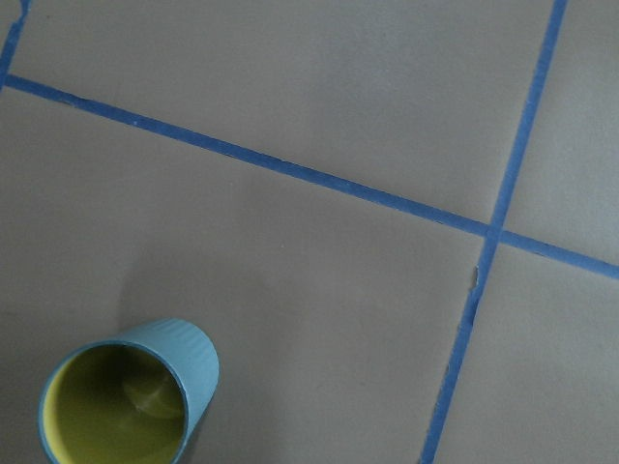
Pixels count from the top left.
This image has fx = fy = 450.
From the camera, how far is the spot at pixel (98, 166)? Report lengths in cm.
34 cm
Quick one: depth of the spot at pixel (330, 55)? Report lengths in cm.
35 cm
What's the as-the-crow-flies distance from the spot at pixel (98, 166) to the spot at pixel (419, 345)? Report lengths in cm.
28 cm
